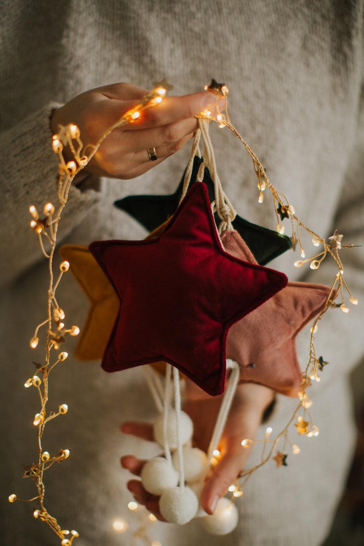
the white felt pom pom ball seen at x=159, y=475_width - 3.5 cm
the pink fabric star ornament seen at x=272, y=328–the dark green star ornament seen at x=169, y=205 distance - 14.1 cm
